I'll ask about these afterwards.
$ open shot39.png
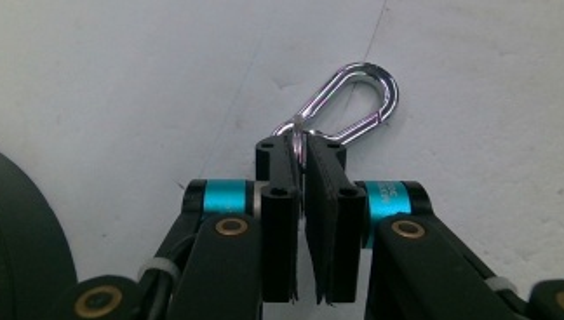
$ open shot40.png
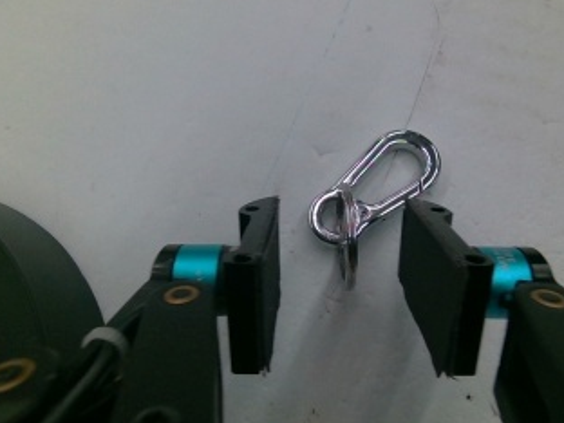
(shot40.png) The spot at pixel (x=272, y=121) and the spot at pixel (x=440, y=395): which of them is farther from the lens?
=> spot at pixel (x=272, y=121)
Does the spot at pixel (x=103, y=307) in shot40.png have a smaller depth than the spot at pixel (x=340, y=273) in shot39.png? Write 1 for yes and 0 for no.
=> 0
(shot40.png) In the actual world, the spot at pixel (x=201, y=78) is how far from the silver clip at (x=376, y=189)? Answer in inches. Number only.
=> 3
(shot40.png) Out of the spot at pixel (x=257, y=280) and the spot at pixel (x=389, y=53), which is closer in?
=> spot at pixel (x=257, y=280)
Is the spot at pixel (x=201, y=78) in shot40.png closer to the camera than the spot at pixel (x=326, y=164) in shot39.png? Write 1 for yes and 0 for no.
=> 0
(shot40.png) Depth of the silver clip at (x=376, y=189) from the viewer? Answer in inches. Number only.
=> 5
